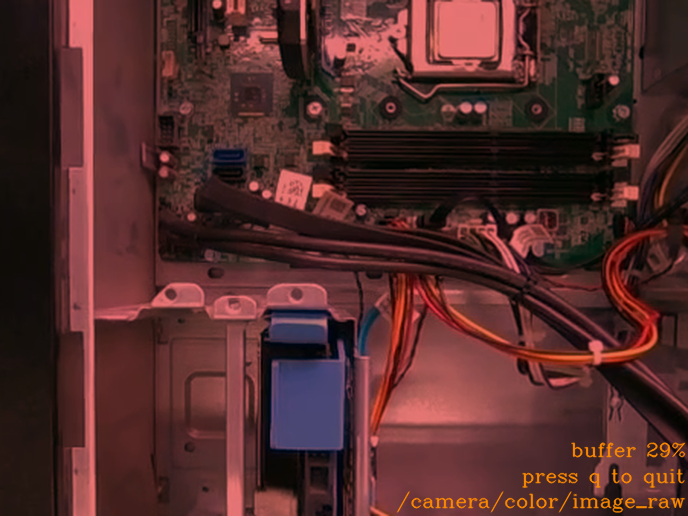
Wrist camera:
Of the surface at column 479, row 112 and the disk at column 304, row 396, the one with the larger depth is the surface at column 479, row 112.
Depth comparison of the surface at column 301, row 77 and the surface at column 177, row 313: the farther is the surface at column 301, row 77.
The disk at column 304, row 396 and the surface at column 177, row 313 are 4.7 cm apart.
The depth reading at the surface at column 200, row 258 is 31.3 cm.
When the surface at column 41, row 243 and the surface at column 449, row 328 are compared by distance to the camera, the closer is the surface at column 41, row 243.
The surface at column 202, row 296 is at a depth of 17.0 cm.
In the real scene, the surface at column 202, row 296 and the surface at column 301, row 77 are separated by 15.9 cm, point to point.
